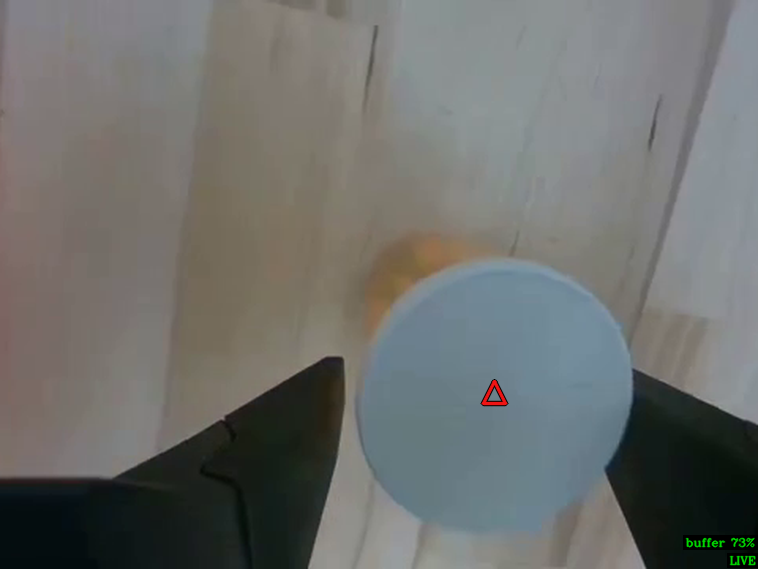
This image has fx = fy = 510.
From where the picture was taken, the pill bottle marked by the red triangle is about 3 inches away.
